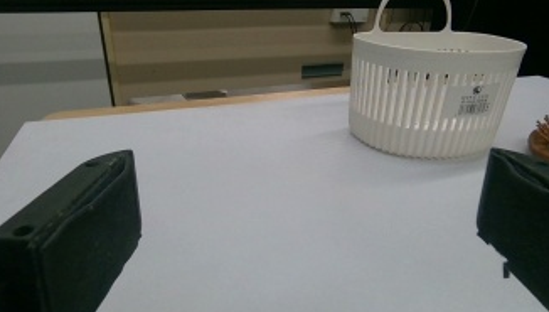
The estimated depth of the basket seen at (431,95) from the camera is 12.3 inches.
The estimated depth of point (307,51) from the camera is 63.4 inches.
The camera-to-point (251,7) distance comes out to 44.2 inches.
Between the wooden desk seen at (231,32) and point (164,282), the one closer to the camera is point (164,282).
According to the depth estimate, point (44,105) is 51.2 inches from the camera.
